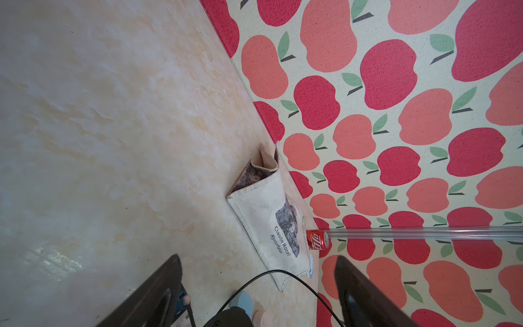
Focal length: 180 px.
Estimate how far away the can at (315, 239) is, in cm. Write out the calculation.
Real size ≈ 7.5 cm
Opposite edges: (307, 239), (328, 239)
Size in pixels = 328 - 307 = 21 px
Depth = focal length × real size / size in pixels = 180 × 7.5 / 21 = 64.3 cm
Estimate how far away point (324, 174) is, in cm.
80.6
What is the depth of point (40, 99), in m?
0.207
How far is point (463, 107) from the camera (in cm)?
53.1
